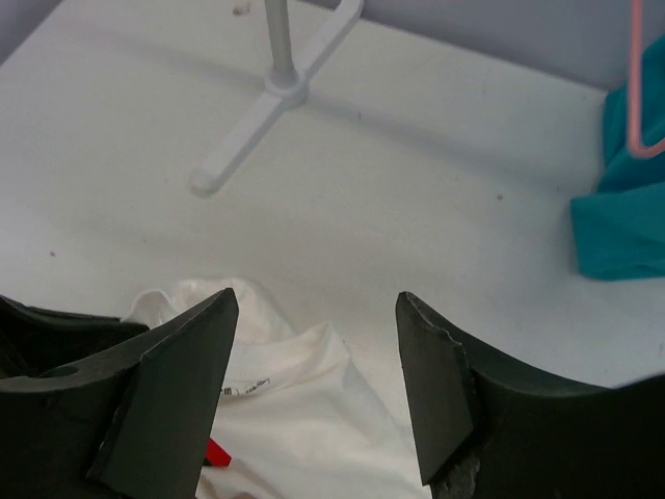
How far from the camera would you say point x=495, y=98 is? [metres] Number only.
0.543
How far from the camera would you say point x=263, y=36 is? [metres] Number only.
0.589
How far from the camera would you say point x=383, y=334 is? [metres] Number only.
0.429
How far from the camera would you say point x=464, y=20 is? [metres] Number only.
0.556
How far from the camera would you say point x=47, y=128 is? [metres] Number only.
0.532
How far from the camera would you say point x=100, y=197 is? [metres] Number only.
0.494
